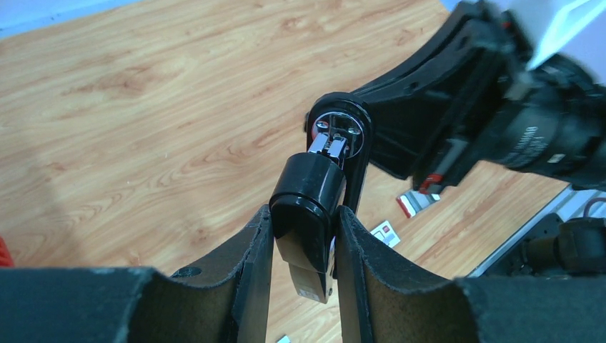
[INFO] camera proximity the point at (86, 203) vs the point at (334, 261): The point at (334, 261).
[INFO] straight-line distance the point at (221, 216) to the point at (457, 246): 384 millimeters.
[INFO] depth order the point at (463, 21) vs the point at (135, 44) - farther: The point at (135, 44).
[INFO] the point at (221, 216) depth estimate: 454 millimeters.
